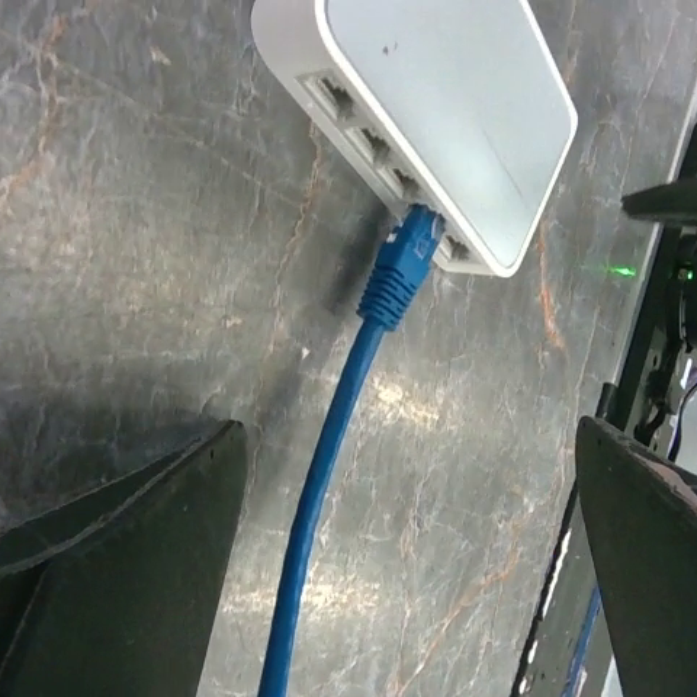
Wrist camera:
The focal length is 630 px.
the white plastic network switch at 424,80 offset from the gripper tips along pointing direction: 0.068 m
